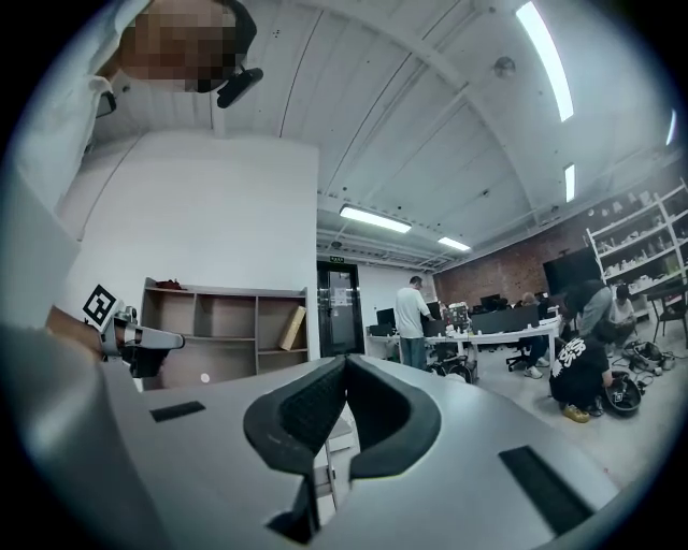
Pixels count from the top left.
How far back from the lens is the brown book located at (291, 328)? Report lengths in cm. 74.4 cm
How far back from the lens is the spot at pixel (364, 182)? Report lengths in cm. 198.9 cm
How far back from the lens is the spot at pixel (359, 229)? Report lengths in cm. 304.4 cm
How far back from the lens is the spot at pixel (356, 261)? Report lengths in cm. 445.3 cm
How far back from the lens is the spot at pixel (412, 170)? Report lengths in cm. 179.6 cm
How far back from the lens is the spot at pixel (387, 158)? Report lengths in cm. 164.0 cm
